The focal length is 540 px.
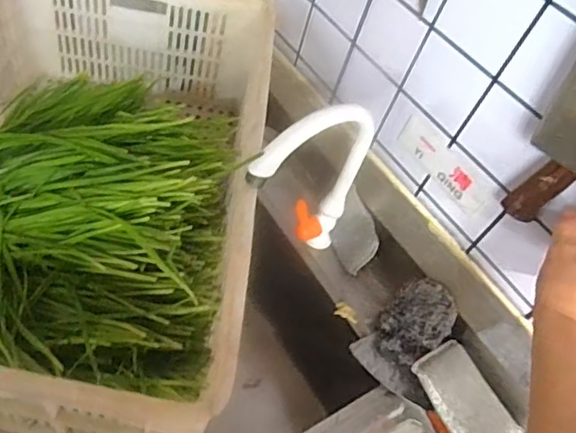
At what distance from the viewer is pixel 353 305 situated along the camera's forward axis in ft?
2.756

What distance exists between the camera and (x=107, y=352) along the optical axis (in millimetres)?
563

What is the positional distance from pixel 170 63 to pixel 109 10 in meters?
0.134

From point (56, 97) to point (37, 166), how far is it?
0.999 ft

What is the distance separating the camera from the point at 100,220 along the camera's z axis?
0.572 meters

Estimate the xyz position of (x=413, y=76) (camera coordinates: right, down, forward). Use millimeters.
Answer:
(160, -184, 735)

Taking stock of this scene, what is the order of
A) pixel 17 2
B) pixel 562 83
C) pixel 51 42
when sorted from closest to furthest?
1. pixel 562 83
2. pixel 17 2
3. pixel 51 42

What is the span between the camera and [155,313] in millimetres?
533

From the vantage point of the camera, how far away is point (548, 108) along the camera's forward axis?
58.4 cm

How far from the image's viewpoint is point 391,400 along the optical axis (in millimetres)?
752

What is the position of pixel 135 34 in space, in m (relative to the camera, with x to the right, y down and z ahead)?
(-0.256, -0.307, 0.866)

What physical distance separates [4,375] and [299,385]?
0.637 m

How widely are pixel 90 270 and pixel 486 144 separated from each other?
47.7 centimetres

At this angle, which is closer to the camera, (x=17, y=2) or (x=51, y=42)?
(x=17, y=2)

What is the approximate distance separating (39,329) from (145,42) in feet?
1.746

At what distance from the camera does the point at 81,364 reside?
0.540 meters

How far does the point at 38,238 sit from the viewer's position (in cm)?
56.9

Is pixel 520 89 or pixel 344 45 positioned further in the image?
pixel 344 45

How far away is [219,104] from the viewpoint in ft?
3.160

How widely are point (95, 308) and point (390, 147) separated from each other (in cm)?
47.6

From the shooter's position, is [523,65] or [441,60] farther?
[441,60]

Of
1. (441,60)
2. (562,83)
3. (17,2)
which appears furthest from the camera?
(17,2)

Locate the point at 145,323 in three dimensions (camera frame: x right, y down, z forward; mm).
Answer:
(-148, 110, 553)
